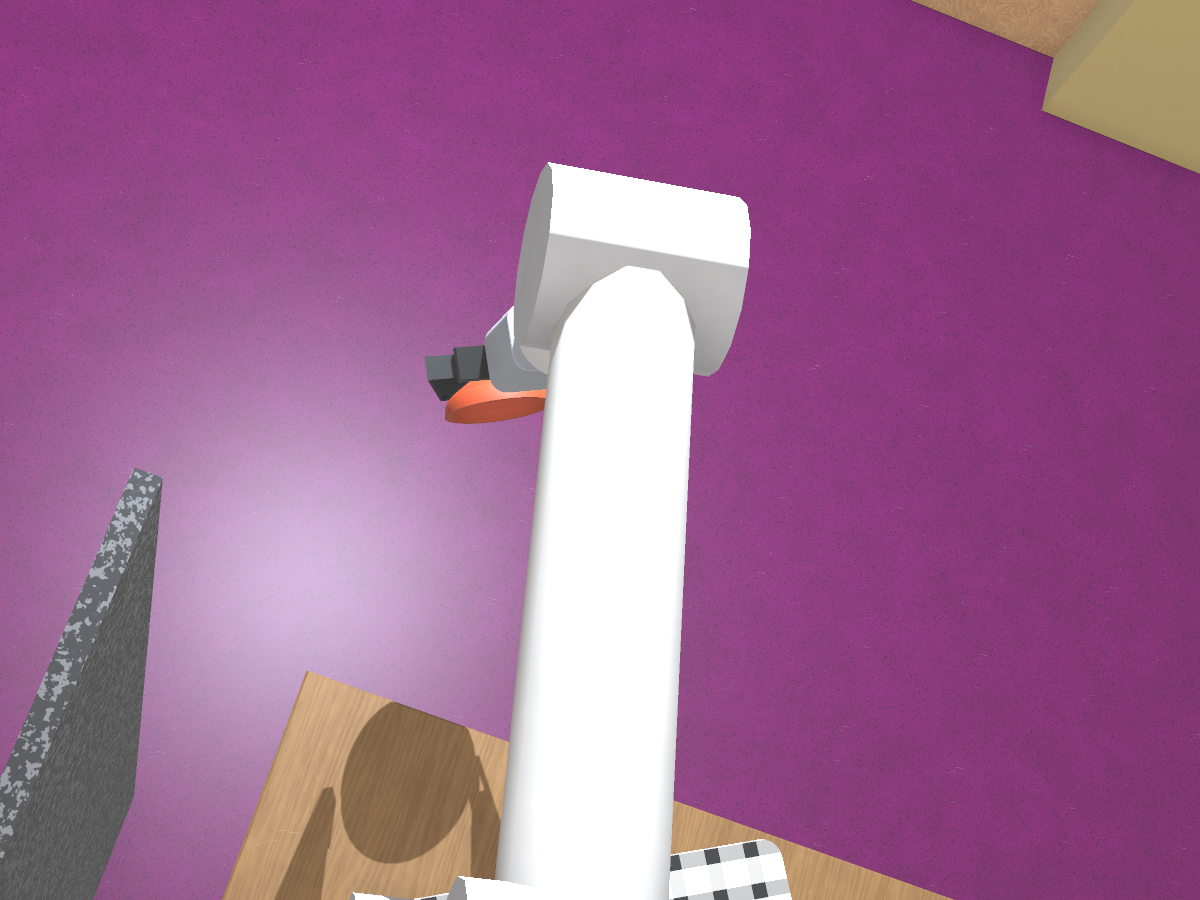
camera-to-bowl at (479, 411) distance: 1.49 m
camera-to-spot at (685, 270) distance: 1.13 m
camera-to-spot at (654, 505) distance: 1.03 m
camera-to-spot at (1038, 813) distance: 2.55 m
